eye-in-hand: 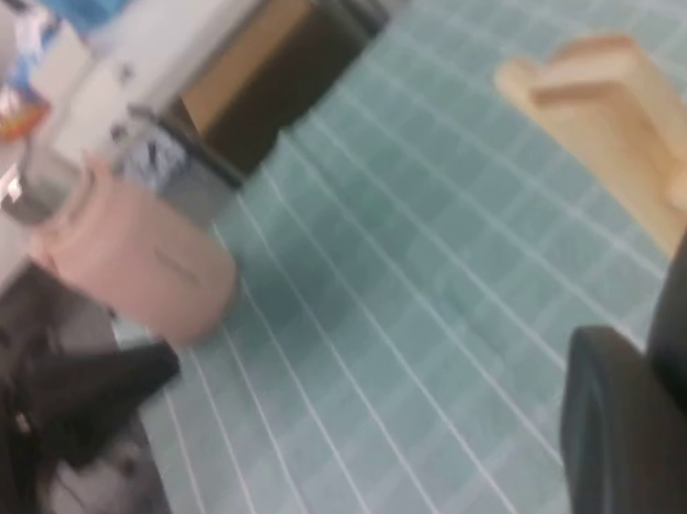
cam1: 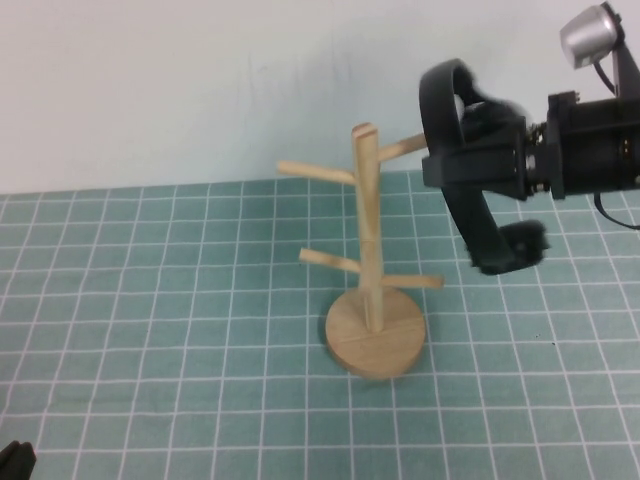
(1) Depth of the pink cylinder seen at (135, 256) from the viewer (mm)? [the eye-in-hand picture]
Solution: 751 mm
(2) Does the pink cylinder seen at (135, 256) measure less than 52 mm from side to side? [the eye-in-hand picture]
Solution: no
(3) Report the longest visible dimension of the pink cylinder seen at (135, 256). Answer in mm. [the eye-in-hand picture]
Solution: 182 mm
